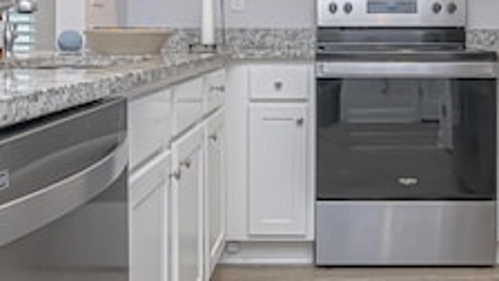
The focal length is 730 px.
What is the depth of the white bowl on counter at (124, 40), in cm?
228.7
